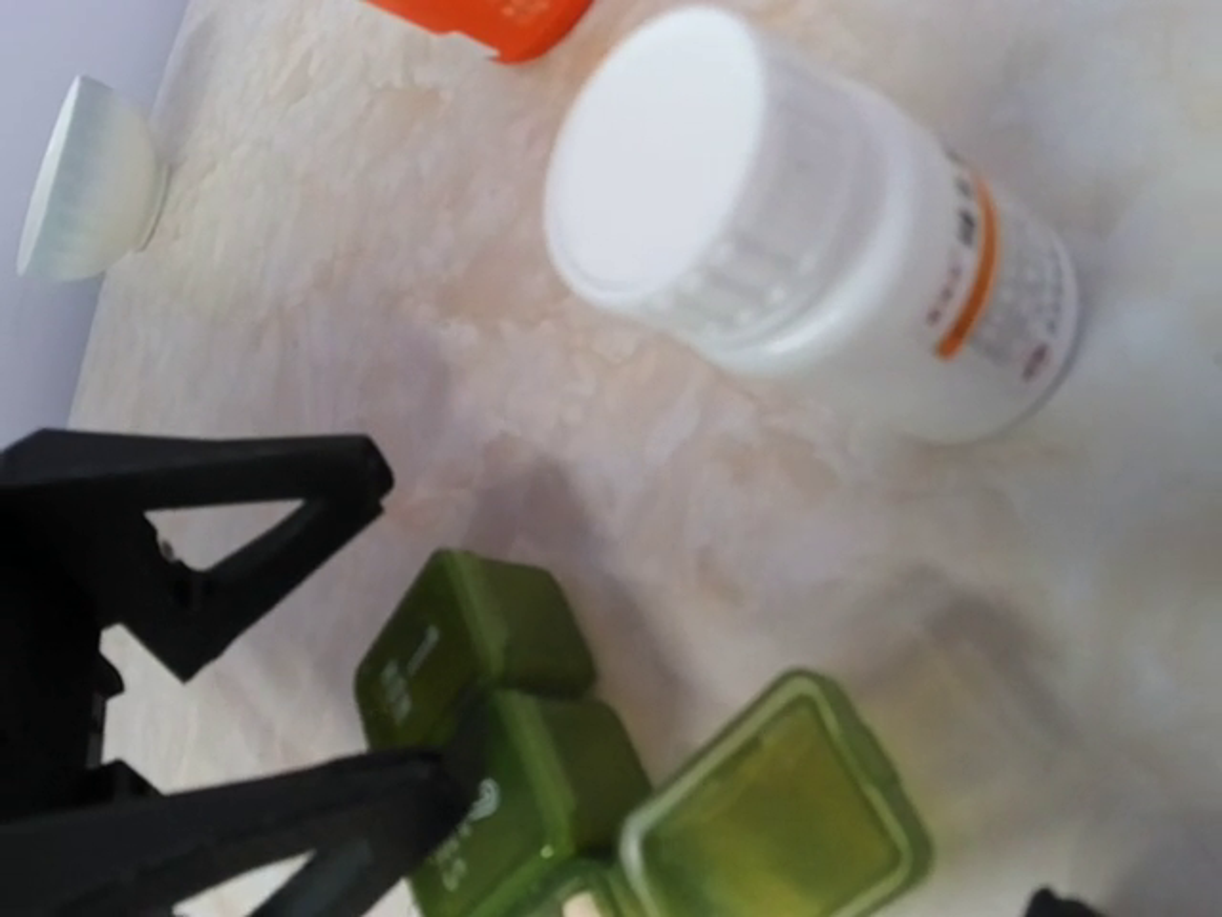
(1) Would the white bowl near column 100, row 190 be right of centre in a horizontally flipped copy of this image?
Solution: yes
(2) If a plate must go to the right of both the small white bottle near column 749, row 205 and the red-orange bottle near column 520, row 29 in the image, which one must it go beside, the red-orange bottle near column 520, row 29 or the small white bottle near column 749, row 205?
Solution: the small white bottle
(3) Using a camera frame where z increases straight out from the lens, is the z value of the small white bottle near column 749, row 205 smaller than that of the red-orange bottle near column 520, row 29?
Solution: yes
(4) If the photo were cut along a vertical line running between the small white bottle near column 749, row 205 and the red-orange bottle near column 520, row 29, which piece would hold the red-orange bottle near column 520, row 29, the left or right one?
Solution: left
